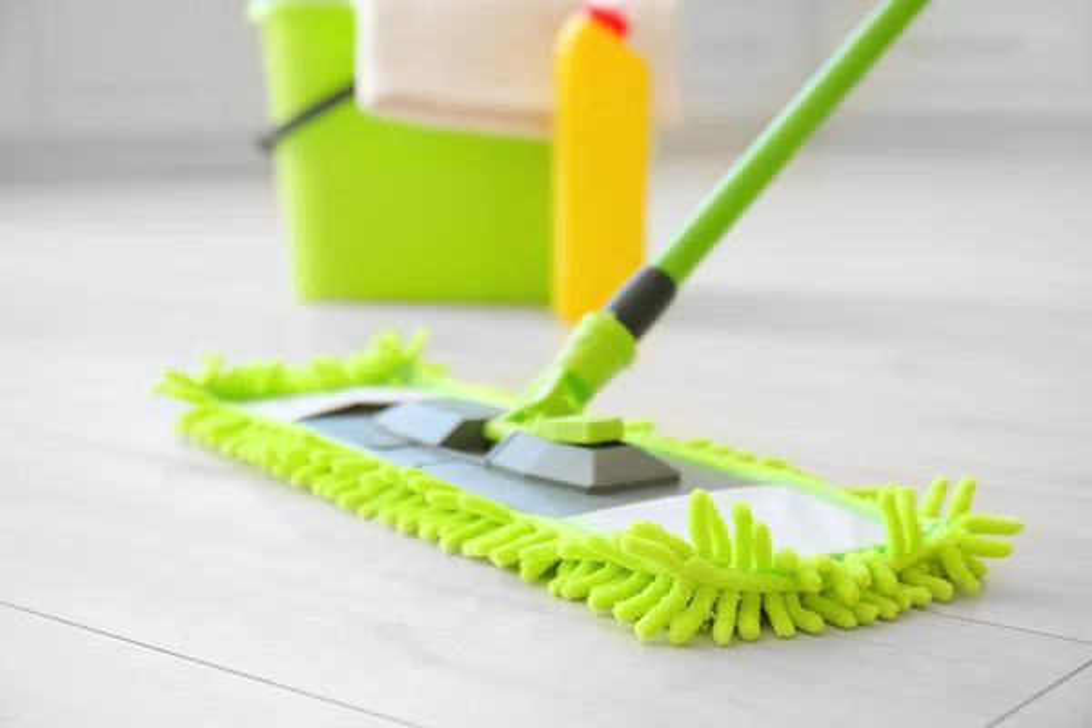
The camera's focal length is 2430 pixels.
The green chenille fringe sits 111 cm from the camera.
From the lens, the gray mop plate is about 124 cm away.
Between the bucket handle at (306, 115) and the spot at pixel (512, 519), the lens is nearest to the spot at pixel (512, 519).
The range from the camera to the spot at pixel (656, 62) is 201 cm.
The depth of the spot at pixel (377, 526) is 126 cm.
